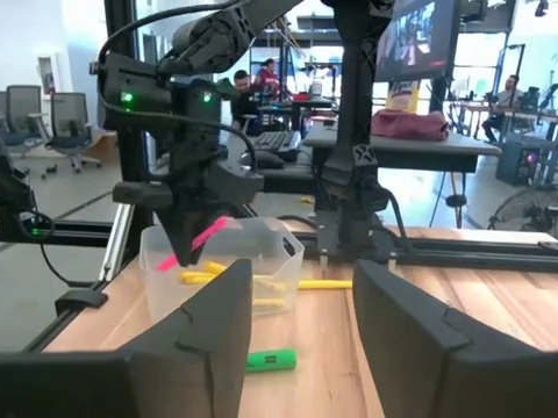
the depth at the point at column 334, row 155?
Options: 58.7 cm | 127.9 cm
58.7 cm

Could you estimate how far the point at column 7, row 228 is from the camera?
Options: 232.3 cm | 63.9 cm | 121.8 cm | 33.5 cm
63.9 cm

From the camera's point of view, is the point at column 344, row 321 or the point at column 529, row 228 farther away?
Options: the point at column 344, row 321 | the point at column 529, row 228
the point at column 529, row 228

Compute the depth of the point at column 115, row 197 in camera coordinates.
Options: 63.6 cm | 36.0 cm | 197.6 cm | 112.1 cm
36.0 cm

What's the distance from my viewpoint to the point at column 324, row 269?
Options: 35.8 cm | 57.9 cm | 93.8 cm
57.9 cm

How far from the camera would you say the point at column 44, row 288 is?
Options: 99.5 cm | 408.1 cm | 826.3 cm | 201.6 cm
201.6 cm

